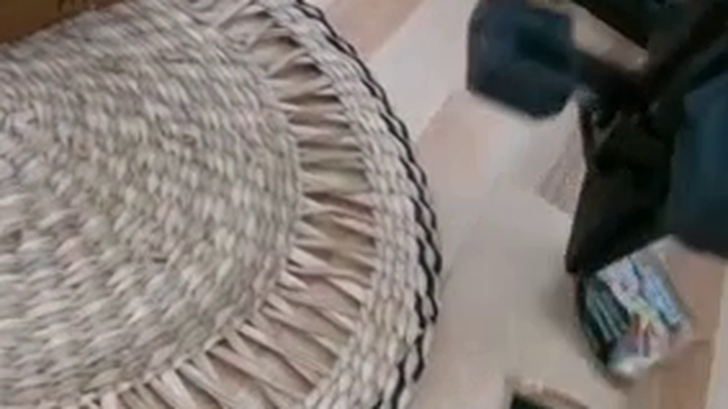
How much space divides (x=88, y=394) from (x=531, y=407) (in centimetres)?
16.6

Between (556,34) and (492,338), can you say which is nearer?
(556,34)

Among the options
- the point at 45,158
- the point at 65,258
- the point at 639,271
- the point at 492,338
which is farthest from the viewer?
the point at 639,271

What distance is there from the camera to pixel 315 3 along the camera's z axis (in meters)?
0.46

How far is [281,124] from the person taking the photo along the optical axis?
37.2 cm

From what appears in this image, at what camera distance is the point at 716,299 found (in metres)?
0.42

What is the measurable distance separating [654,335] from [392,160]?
14.4 centimetres

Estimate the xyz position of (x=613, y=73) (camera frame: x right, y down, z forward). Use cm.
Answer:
(9.2, -4.7, 31.0)

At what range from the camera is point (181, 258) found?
303mm

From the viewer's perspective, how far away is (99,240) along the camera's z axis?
0.29 meters

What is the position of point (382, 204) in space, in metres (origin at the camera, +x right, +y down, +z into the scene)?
(0.008, 0.001, 0.361)

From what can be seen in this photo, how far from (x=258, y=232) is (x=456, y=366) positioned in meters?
0.09

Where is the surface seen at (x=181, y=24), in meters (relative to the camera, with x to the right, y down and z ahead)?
(-0.081, -0.079, 0.391)

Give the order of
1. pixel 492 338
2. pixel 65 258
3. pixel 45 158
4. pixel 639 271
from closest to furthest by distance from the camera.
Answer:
pixel 65 258
pixel 45 158
pixel 492 338
pixel 639 271

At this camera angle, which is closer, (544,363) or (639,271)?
(544,363)

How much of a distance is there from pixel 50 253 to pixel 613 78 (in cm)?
20.8

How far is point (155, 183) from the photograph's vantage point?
32.2cm

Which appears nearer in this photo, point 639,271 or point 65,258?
point 65,258

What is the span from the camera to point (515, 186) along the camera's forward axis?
1.370ft

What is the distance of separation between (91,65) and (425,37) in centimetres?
19.6

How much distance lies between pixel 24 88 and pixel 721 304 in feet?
1.11

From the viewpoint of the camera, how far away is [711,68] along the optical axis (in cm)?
27.2

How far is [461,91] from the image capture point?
0.46m
